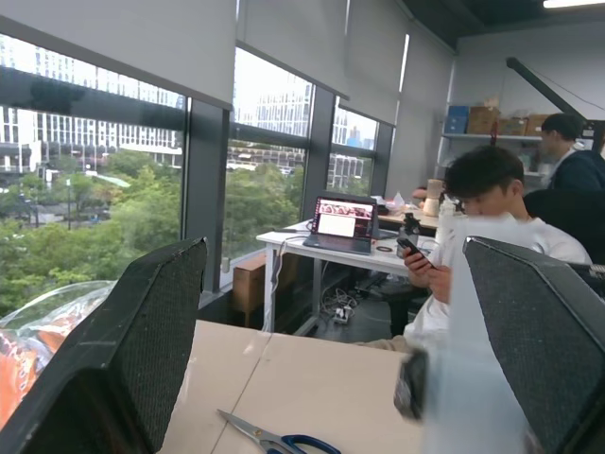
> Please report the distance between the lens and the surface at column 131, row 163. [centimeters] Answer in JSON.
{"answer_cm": 136}
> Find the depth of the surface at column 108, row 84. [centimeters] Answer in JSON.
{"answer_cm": 121}
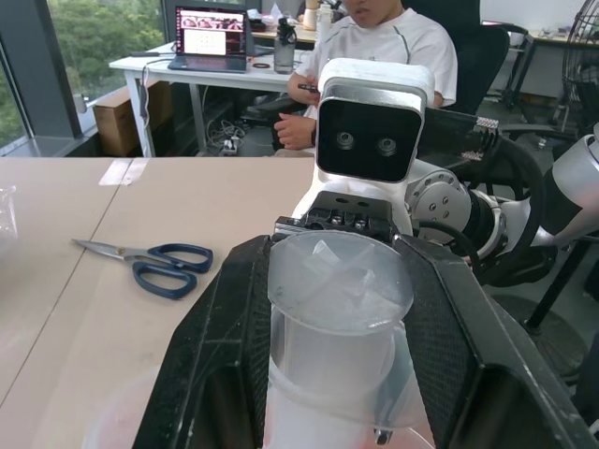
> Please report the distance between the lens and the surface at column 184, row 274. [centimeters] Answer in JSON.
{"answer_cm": 39}
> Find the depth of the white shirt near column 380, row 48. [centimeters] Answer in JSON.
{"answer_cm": 102}
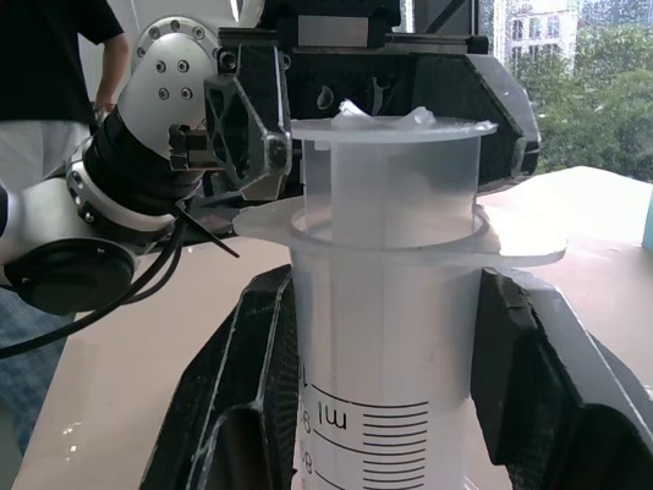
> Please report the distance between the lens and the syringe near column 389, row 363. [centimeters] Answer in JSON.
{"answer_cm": 8}
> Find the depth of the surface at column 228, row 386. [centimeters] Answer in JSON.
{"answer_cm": 6}
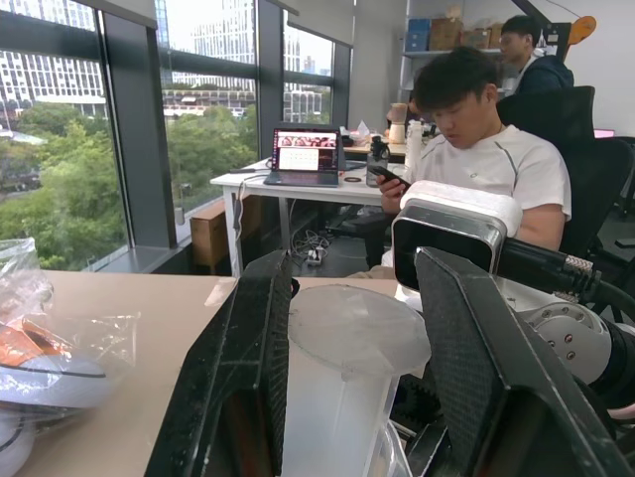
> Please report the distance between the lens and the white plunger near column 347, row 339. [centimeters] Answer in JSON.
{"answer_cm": 11}
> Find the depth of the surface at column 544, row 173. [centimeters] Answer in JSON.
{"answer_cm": 94}
